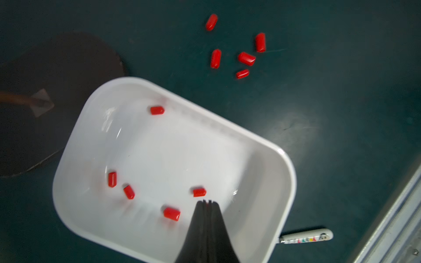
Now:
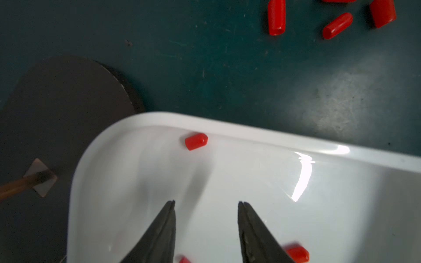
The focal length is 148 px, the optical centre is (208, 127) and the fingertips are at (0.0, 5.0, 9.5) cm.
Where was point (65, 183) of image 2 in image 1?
[58, 113]
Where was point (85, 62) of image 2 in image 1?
[101, 42]
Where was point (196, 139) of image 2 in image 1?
[157, 109]
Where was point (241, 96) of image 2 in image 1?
[190, 93]
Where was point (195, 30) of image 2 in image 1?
[173, 50]
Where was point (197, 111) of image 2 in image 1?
[167, 88]
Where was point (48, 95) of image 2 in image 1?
[66, 52]
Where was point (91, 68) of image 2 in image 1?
[104, 46]
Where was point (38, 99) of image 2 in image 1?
[58, 53]
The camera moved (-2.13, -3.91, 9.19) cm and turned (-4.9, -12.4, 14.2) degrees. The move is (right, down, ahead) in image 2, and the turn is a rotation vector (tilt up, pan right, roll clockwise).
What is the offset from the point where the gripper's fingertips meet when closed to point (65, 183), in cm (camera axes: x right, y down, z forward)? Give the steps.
Match in image 1: (58, 113)
Lens distortion: small
With the camera's turn undone = (58, 113) rotated by (4.9, 12.4, -14.2) degrees = (111, 131)
Parallax in y = 131 - 183 = -52 px
Pixels from centre = 131 - 127 = 4 px
Depth = (focal length × move down - pixels from centre × move ahead) / parallax = (148 × (-3.91) - 4 × 9.19) / (-52) = (-578.68 - 36.76) / (-52) = -615.44 / (-52) = 11.8 cm
Right of the camera ≈ -11.5 cm
Down from the camera ≈ 4.2 cm
From the fingertips = (right, down, depth) - fingertips = (-11.5, 4.2, 11.8) - (0.0, 5.0, 9.5) = (-11.5, -0.8, 2.3) cm
Between the fingers? no
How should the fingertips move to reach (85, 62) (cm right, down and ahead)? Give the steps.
Match in image 1: (101, 42)
Lens distortion: small
With the camera's turn undone = (101, 42) rotated by (4.9, 12.4, -14.2) degrees = (124, 60)
Parallax in x = 124 - 85 = 39 px
Pixels from centre = 124 - 208 = -84 px
Depth = (focal length × move right - pixels from centre × move ahead) / parallax = (148 × (-2.13) - (-84) × 9.19) / 39 = (-315.24 - (-771.96)) / 39 = 456.72 / 39 = 11.7 cm
Right of the camera ≈ -9.8 cm
Down from the camera ≈ -4.9 cm
From the fingertips = (right, down, depth) - fingertips = (-9.8, -4.9, 11.7) - (0.0, 5.0, 9.5) = (-9.8, -9.9, 2.2) cm
Between the fingers? no
